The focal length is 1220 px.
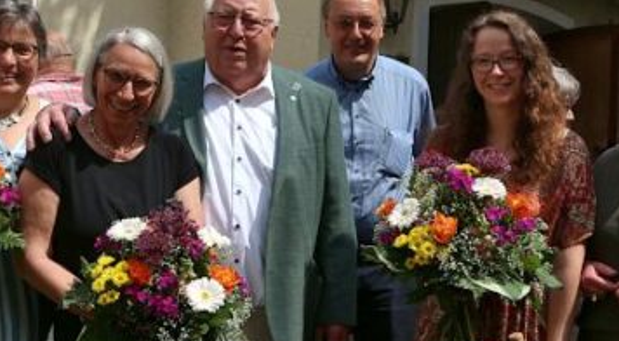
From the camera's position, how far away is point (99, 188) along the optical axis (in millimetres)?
3734

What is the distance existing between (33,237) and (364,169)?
1.46m

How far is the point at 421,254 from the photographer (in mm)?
3604

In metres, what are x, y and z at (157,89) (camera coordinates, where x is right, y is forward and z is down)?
(-0.47, 3.82, -0.25)

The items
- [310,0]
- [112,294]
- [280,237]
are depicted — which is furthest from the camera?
[310,0]

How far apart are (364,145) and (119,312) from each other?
152cm

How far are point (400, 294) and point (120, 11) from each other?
657cm

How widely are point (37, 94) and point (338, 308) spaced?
144 centimetres

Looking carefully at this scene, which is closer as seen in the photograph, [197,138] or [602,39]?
[197,138]

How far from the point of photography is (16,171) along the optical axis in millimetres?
3880

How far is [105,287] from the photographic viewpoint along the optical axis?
3.45 metres

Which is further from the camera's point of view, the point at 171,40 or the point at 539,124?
the point at 171,40

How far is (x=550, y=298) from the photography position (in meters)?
3.84

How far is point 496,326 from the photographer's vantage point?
3884mm

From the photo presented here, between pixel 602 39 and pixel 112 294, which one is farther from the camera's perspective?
pixel 602 39

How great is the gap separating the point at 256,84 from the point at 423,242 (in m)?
0.97

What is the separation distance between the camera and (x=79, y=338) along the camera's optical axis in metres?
3.58

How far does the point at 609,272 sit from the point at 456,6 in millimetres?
8566

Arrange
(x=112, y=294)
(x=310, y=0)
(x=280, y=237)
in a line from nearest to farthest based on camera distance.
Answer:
(x=112, y=294) → (x=280, y=237) → (x=310, y=0)

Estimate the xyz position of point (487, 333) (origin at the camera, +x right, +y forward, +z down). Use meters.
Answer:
(0.57, 3.89, 0.52)

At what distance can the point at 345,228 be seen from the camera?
4300 millimetres

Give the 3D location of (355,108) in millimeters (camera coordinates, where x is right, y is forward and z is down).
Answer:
(180, 4769, -241)

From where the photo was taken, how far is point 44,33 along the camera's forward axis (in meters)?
4.06
